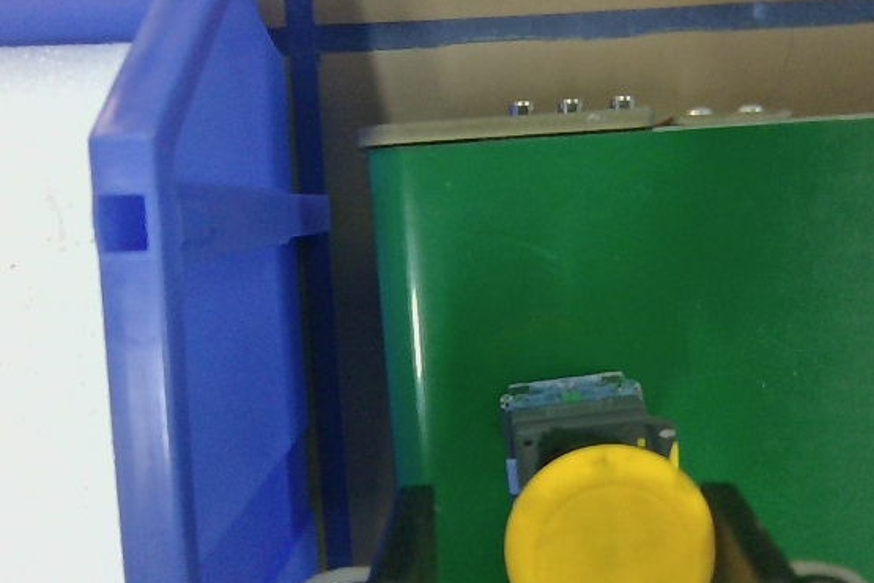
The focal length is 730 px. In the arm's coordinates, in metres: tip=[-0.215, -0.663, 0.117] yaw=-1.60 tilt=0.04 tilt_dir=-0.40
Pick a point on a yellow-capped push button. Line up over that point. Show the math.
Yellow-capped push button: pixel (610, 528)
Where the gripper would land: (564, 525)
Offset right in the image ≈ 0.008 m
Offset up in the image ≈ 0.007 m
Image right, in the arm's axes = (cos(yaw), sin(yaw)) = (cos(-1.60), sin(-1.60)) = (-0.029, -1.000)
Image up, in the arm's axes = (-sin(yaw), cos(yaw)) = (1.000, -0.029)
Move = offset right * image right + offset up * image up = 0.008 * (-0.029, -1.000) + 0.007 * (1.000, -0.029) = (0.007, -0.008) m
Goal = tip + move = (-0.215, -0.663) + (0.007, -0.008) = (-0.208, -0.671) m
Distance to move = sqrt(0.007^2 + (-0.008)^2) = 0.011 m
Lined up to begin with (within 0.02 m)? 0.011 < 0.02, so yes
